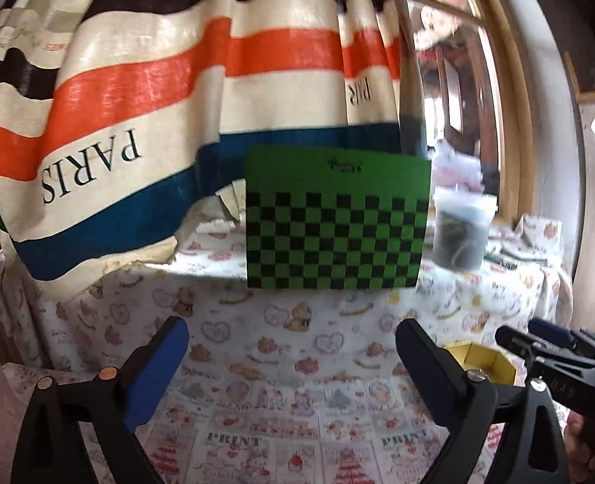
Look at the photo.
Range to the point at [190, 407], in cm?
It's 23.0 centimeters away.
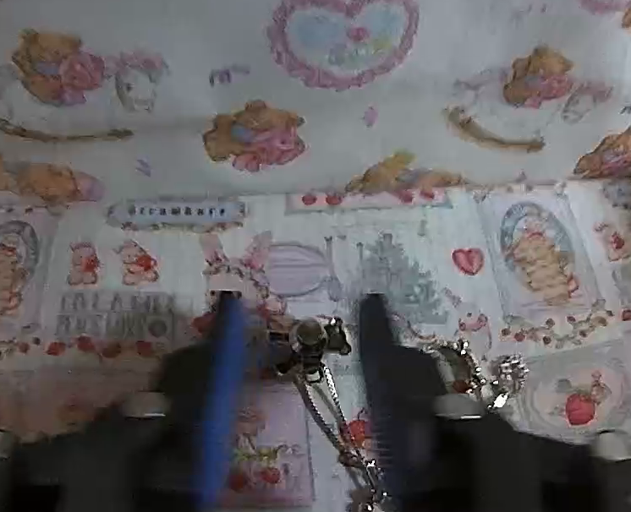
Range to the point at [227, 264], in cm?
It's 15.2 centimeters away.
